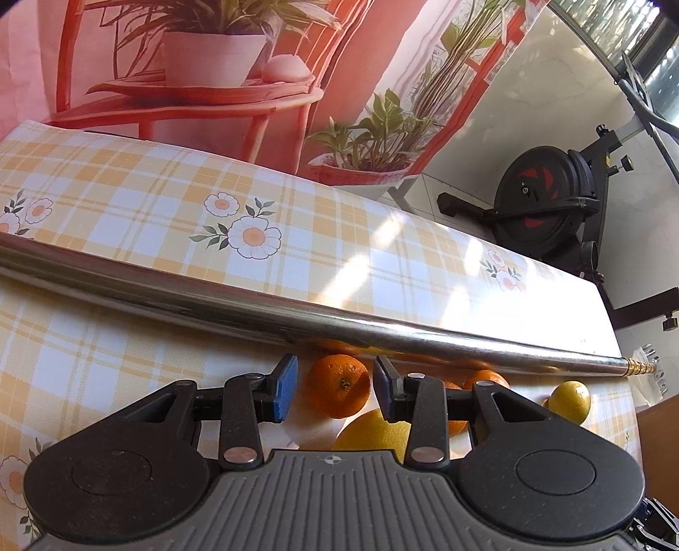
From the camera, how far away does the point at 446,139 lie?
79.4 cm

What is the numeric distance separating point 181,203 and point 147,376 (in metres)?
0.129

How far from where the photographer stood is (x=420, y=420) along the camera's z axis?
75 mm

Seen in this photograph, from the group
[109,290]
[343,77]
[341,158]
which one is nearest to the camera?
[109,290]

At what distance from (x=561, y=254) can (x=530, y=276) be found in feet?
2.557

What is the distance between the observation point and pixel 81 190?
7.13 inches

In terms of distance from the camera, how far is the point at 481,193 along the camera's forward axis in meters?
1.344

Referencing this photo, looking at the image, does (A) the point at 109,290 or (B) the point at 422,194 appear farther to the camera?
(B) the point at 422,194

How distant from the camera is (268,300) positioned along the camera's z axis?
0.166 m

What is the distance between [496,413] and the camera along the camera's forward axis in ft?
0.237

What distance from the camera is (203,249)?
198mm

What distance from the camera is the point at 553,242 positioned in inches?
35.12

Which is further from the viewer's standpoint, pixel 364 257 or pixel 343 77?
pixel 343 77

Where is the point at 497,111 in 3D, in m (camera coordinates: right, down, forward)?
(0.661, -0.709, 1.007)

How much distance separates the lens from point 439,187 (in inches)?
51.71

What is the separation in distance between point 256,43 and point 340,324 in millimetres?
383

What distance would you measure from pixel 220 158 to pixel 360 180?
1.791 feet

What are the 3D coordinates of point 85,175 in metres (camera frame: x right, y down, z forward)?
(-0.203, -0.092, 0.189)

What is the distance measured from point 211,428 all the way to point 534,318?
12.82 inches

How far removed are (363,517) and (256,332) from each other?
13.2 cm

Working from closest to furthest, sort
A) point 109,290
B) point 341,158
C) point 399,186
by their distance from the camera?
point 109,290
point 341,158
point 399,186

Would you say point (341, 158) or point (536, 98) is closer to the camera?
point (341, 158)

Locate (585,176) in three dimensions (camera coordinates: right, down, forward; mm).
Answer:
(856, -374, 771)
